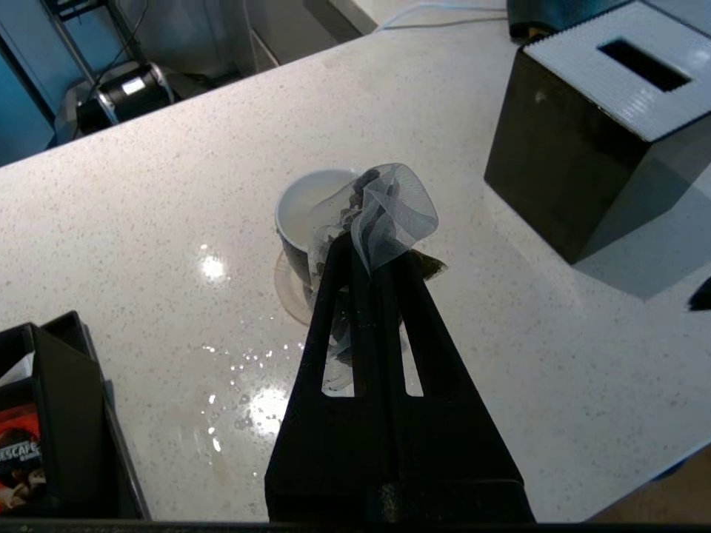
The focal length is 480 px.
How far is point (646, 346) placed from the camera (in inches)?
16.34

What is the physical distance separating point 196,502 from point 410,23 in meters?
0.644

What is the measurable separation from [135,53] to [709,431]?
1381 millimetres

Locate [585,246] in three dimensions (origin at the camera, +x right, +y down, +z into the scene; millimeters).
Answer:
(200, -18, 430)

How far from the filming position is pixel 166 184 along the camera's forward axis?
52.8 centimetres

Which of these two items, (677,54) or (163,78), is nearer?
(677,54)

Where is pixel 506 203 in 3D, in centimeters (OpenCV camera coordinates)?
(15.5, -6.4, 50.2)

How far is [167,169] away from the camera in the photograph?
21.24 inches

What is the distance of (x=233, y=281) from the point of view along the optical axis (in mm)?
458

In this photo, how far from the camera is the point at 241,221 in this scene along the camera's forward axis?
49.7 centimetres

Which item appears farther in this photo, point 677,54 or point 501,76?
point 501,76

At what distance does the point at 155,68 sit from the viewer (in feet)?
4.047

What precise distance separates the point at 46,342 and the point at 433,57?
55.3 cm

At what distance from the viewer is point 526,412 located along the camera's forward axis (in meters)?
0.386

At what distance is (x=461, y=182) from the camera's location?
520 millimetres

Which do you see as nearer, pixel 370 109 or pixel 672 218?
pixel 672 218

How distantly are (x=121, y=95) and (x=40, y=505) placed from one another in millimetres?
1141

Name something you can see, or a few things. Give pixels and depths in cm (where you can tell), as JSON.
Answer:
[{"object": "cup", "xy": [302, 209]}, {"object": "tea bag", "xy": [387, 212], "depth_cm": 12.7}]
